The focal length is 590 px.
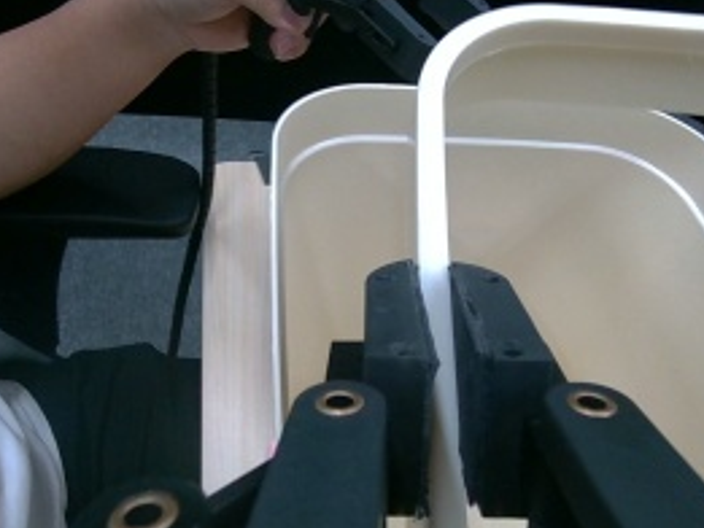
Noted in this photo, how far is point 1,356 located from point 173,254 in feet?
2.839

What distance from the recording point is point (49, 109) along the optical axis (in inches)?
15.81

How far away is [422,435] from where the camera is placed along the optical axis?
7.8 cm

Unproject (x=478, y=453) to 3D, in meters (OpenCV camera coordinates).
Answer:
(0.017, 0.025, 0.077)

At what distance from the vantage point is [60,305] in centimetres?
123.0

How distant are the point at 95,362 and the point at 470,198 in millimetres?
441

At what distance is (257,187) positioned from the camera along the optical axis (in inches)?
23.81

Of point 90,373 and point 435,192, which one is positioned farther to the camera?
point 90,373

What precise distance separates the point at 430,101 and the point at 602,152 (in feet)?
0.441

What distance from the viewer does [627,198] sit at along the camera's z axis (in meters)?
0.245

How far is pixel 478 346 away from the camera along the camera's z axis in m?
0.077

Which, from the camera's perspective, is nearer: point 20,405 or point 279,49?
point 279,49

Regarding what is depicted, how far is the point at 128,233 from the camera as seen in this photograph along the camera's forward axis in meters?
0.489

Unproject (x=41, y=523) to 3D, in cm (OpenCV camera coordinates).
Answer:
(-21.2, 17.8, 40.7)

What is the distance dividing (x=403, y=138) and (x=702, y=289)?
0.130 m

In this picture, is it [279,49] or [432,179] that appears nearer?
[432,179]

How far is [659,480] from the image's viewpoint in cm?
5.6
